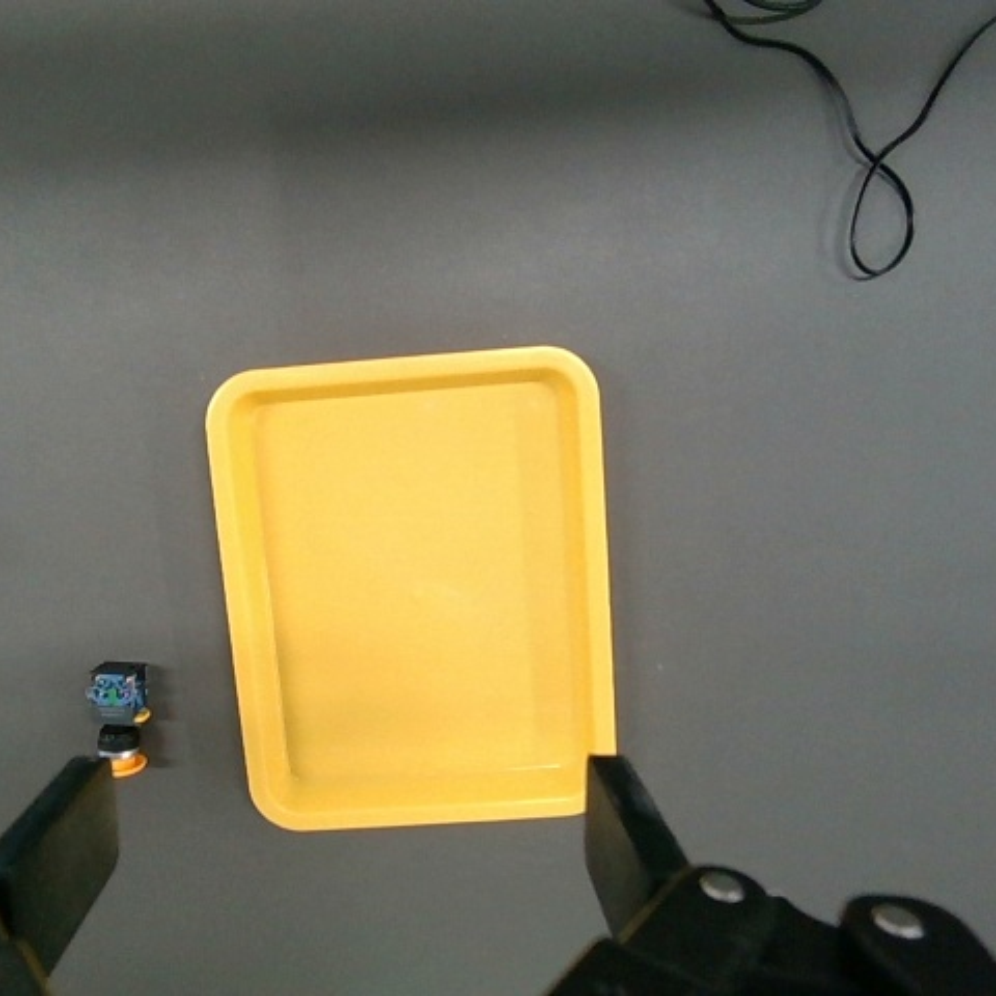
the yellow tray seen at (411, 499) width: 26.6cm
